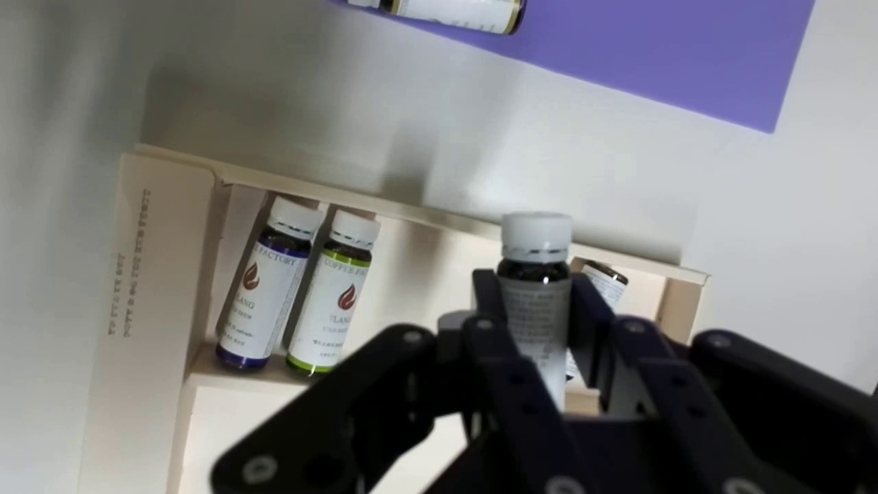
Query: Suppose the green-based bottle at [332, 301] were placed in the white-capped bottle at [536, 309]'s spot. Would it appear larger in the camera image than it does now?
Result: yes
Query: Suppose the green-based bottle at [332, 301] and the white-capped bottle at [536, 309] switched positions. On which side of the white-capped bottle at [536, 309] would the green-based bottle at [332, 301] then be, left or right?
Result: right
Query: If the arm swaps the places of the white-capped bottle at [536, 309] and the green-based bottle at [332, 301], which way does the green-based bottle at [332, 301] travel in the image, left or right?
Result: right
Query: Is the blue-based bottle at [265, 296] neither left of the centre nor in the exact middle of the photo?
Result: no
